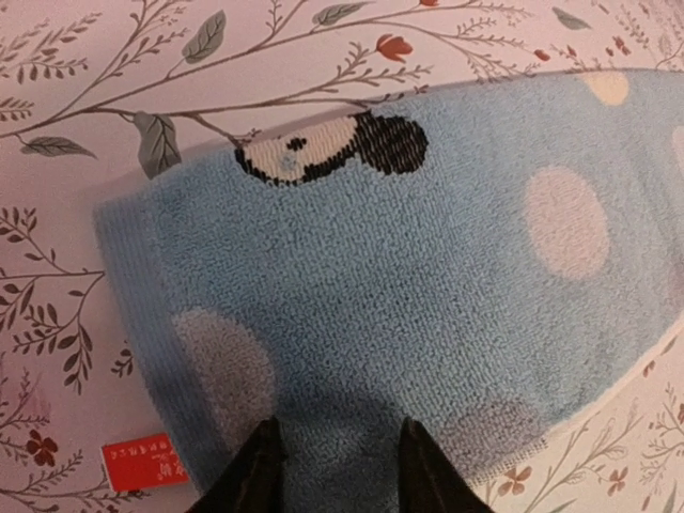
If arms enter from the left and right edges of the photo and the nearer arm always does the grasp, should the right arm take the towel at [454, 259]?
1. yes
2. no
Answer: 1
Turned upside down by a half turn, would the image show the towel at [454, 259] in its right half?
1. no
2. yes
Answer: 1
